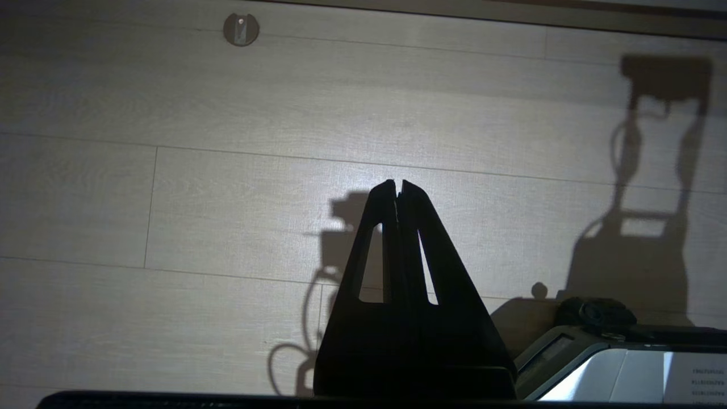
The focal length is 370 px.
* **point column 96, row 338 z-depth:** 23.0 inches
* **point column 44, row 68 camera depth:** 23.5 inches
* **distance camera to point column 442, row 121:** 23.5 inches
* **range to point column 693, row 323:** 23.0 inches
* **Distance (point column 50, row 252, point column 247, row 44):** 18.2 inches
